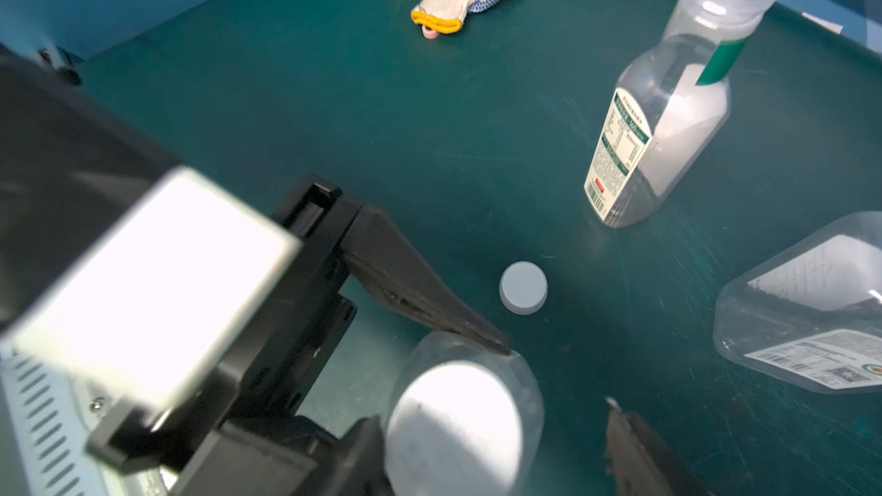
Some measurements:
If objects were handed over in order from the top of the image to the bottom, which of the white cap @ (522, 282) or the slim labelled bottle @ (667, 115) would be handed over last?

The white cap.

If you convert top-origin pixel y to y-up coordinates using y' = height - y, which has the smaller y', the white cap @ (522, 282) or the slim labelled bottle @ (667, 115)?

The white cap.

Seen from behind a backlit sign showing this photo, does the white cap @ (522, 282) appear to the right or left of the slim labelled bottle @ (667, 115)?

Right.

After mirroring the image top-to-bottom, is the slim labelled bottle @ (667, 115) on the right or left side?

Right.

